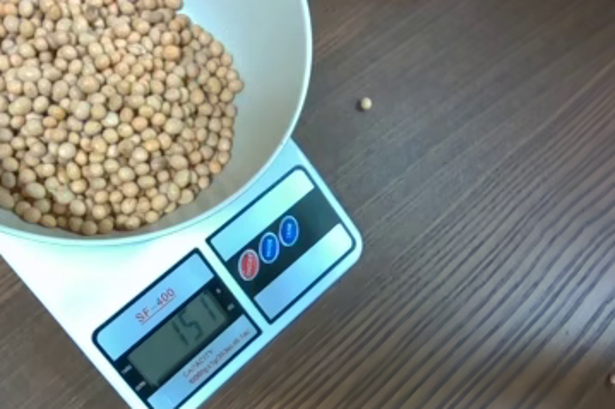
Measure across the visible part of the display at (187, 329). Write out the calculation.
True span ≈ 5.1 cm
Opposite edges: (139, 372), (217, 303)
Apparent span = √((217 − 139)² + (372 − 303)²) = 104 px
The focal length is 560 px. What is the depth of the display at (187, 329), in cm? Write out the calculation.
Depth = focal length × true span ÷ apparent span = 560 × 5.1 ÷ 104 = 27.5 cm
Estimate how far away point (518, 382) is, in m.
0.34
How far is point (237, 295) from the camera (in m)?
0.28
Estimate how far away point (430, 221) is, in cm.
33.4
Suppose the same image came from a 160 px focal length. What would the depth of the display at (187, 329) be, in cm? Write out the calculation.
Depth = focal length × true span ÷ apparent span = 160 × 5.1 ÷ 104 = 7.8 cm
